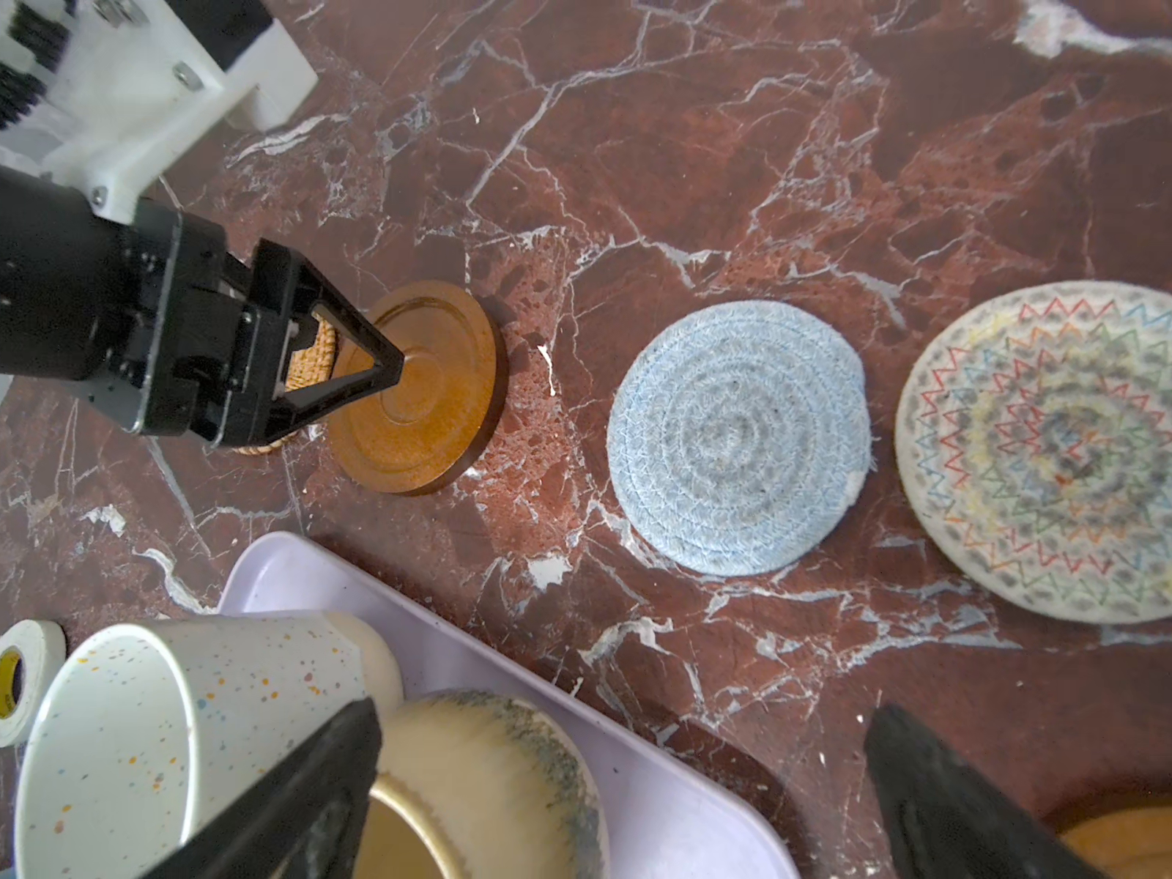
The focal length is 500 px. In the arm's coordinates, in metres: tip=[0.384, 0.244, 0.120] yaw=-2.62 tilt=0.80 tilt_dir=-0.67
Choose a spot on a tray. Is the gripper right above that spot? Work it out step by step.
Tray: at (685, 828)
Where the gripper would land: (709, 654)
Error right in the picture ≈ -0.012 m
Error up in the picture ≈ -0.055 m
Picture right, in the arm's axes = (cos(yaw), sin(yaw)) = (cos(-2.62), sin(-2.62)) = (-0.867, -0.498)
Picture up, in the arm's axes = (-sin(yaw), cos(yaw)) = (0.498, -0.867)
Move = error right × picture right + error up × picture up = -0.012 × (-0.867, -0.498) + (-0.055) × (0.498, -0.867) = (-0.017, 0.054) m
New position = tip + move = (0.384, 0.244) + (-0.017, 0.054) = (0.367, 0.298) m
Length of the move = √((-0.017)² + 0.054²) = 0.057 m
Lined up (within 0.02 m)? 0.057 ≥ 0.02, so no
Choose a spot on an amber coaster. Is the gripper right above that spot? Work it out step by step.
Amber coaster: at (411, 434)
Where the gripper would land: (709, 654)
Error right in the picture ≈ -0.147 m
Error up in the picture ≈ 0.096 m
Picture right, in the arm's axes = (cos(yaw), sin(yaw)) = (cos(-2.62), sin(-2.62)) = (-0.867, -0.498)
Picture up, in the arm's axes = (-sin(yaw), cos(yaw)) = (0.498, -0.867)
Move = error right × picture right + error up × picture up = -0.147 × (-0.867, -0.498) + 0.096 × (0.498, -0.867) = (0.175, -0.010) m
New position = tip + move = (0.384, 0.244) + (0.175, -0.010) = (0.559, 0.234) m
Length of the move = √(0.175² + (-0.010)²) = 0.175 m
Lined up (within 0.02 m)? 0.175 ≥ 0.02, so no
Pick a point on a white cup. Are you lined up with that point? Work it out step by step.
White cup: at (143, 700)
Where the gripper would land: (709, 654)
Error right in the picture ≈ -0.212 m
Error up in the picture ≈ -0.015 m
Picture right, in the arm's axes = (cos(yaw), sin(yaw)) = (cos(-2.62), sin(-2.62)) = (-0.867, -0.498)
Picture up, in the arm's axes = (-sin(yaw), cos(yaw)) = (0.498, -0.867)
Move = error right × picture right + error up × picture up = -0.212 × (-0.867, -0.498) + (-0.015) × (0.498, -0.867) = (0.176, 0.119) m
New position = tip + move = (0.384, 0.244) + (0.176, 0.119) = (0.560, 0.363) m
Length of the move = √(0.176² + 0.119²) = 0.212 m
Lined up (within 0.02 m)? 0.212 ≥ 0.02, so no
